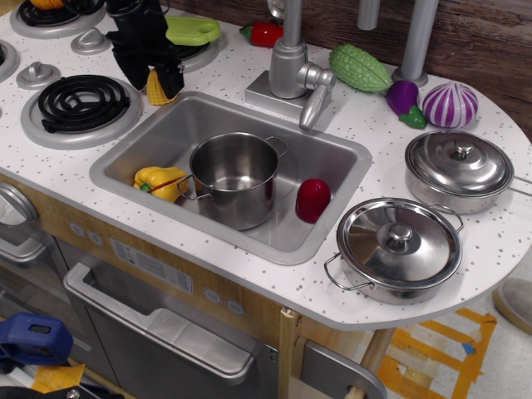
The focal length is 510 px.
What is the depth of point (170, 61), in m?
0.550
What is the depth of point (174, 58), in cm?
54.1
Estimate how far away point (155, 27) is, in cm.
54.8
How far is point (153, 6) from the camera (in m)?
0.535
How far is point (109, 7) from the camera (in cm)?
50.9
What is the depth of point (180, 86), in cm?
59.3
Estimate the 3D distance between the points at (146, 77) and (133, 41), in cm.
7.7
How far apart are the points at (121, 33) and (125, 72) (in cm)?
6.0
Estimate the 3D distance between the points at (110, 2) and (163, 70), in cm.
8.4
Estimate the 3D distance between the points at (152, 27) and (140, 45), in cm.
2.4
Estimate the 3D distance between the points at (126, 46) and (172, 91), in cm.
6.8
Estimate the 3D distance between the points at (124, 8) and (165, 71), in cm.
7.5
